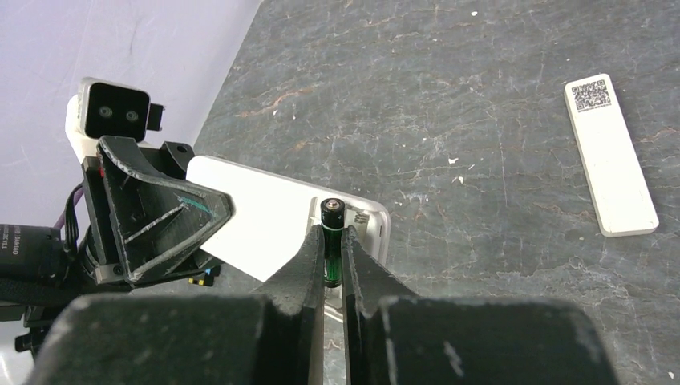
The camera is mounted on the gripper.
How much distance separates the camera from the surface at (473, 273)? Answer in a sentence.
The distance between the lens and the surface at (473, 273) is 339 mm.
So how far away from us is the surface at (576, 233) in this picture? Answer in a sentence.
From the lens, the surface at (576, 233) is about 306 mm away.
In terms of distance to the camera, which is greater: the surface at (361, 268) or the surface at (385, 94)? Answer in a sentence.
Comparing the surface at (385, 94) and the surface at (361, 268), the more distant object is the surface at (385, 94).
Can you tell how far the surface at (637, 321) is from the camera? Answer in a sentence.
The distance from the camera to the surface at (637, 321) is 267 mm.
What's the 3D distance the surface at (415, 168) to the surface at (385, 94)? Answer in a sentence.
The distance separating the surface at (415, 168) and the surface at (385, 94) is roughly 124 mm.
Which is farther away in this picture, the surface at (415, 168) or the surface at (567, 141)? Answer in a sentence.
Looking at the surface at (415, 168) and the surface at (567, 141), the one further back is the surface at (415, 168).
